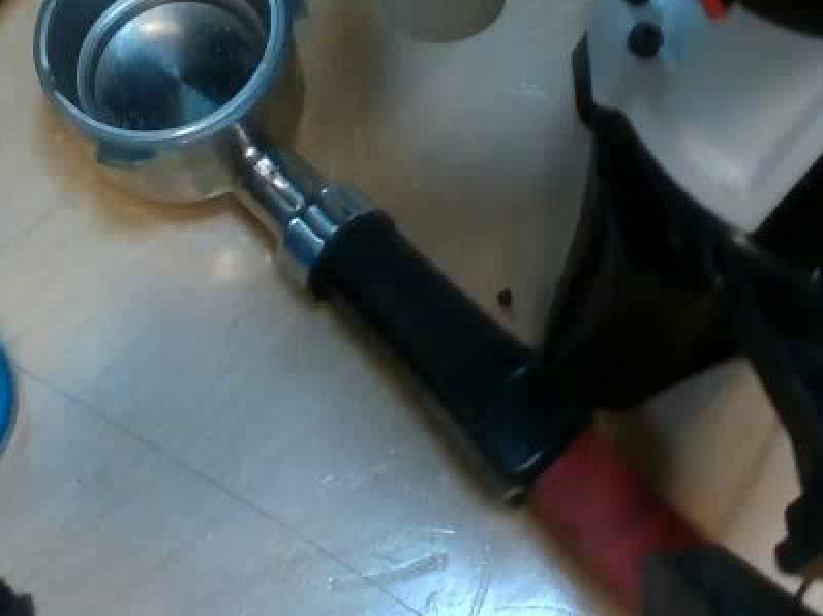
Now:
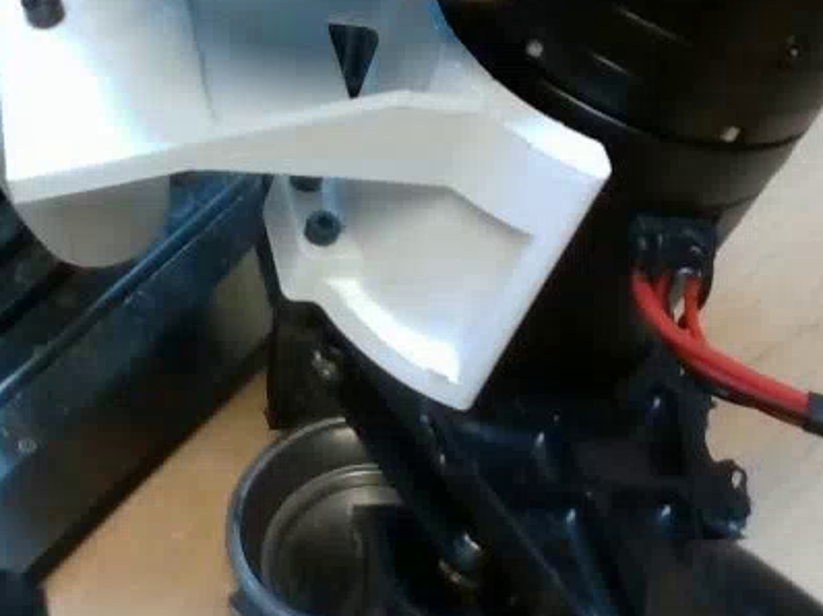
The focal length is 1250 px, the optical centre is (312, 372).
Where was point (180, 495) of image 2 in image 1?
[4, 52]
